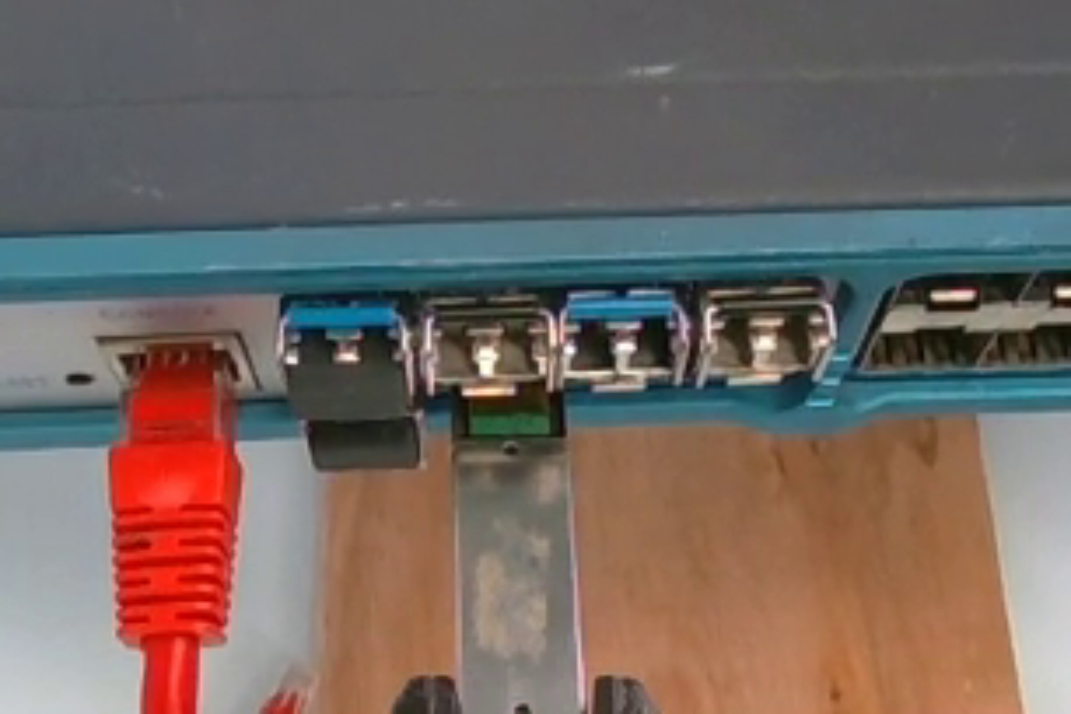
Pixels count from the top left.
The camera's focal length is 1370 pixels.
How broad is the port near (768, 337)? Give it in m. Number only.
0.014

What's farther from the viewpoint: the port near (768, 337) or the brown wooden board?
brown wooden board

